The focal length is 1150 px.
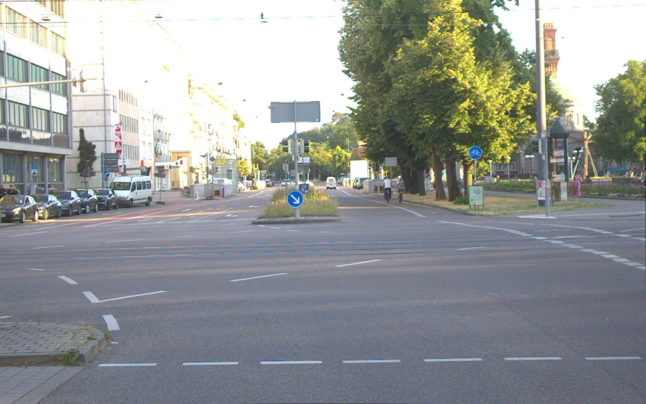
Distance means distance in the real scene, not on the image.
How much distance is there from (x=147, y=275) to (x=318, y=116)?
2806cm

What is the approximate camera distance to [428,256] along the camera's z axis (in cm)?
2170

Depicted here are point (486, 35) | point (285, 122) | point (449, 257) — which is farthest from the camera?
point (486, 35)

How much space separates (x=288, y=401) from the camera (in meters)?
8.33

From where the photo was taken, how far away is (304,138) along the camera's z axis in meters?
46.2

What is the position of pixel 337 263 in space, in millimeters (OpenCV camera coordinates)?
(297, 1149, 20414)

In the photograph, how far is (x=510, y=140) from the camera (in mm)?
59662

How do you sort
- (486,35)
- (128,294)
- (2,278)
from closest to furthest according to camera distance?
(128,294) → (2,278) → (486,35)

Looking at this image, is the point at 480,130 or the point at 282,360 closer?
the point at 282,360

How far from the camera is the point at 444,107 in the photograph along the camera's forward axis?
59.6 m

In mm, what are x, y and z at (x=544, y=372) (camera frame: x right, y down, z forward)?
(1843, 1426, 9478)

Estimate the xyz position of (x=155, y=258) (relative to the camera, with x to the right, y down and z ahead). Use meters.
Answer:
(-3.32, 1.20, 23.13)

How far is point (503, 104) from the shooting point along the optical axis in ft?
186

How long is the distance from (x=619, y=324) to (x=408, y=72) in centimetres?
5341

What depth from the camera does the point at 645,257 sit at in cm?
2058

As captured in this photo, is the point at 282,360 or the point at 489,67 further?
the point at 489,67

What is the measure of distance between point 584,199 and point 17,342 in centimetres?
5044

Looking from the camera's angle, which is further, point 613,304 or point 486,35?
point 486,35

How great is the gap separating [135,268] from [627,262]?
8.44 meters

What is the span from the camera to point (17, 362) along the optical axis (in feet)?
32.3

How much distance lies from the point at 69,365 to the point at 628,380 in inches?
182

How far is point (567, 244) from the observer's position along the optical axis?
24.1m

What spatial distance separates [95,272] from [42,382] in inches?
414
